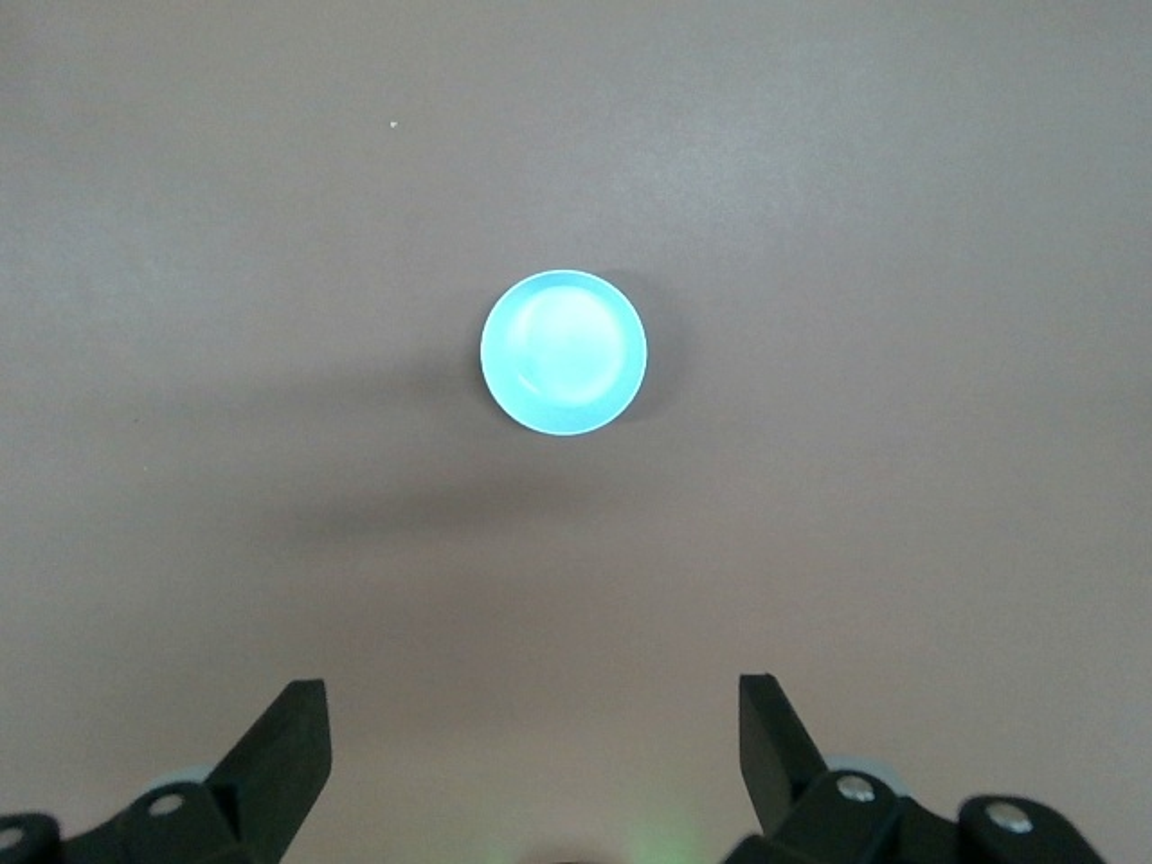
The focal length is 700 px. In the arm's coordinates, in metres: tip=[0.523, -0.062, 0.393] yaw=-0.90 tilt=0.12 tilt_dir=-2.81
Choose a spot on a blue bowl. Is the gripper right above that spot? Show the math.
Blue bowl: at (562, 342)
Spot straight below the gripper: (581, 393)
Offset right in the image ≈ -0.015 m
Offset up in the image ≈ 0.040 m
Image right, in the arm's axes = (cos(yaw), sin(yaw)) = (cos(-0.90), sin(-0.90)) = (0.622, -0.783)
Image up, in the arm's axes = (-sin(yaw), cos(yaw)) = (0.783, 0.622)
Move = offset right × image right + offset up × image up = -0.015 × (0.622, -0.783) + 0.040 × (0.783, 0.622) = (0.022, 0.037) m
Goal = tip + move = (0.523, -0.062) + (0.022, 0.037) = (0.545, -0.025) m
Distance to move = √(0.022² + 0.037²) = 0.043 m
Lined up (within 0.02 m)? 0.043 ≥ 0.02, so no
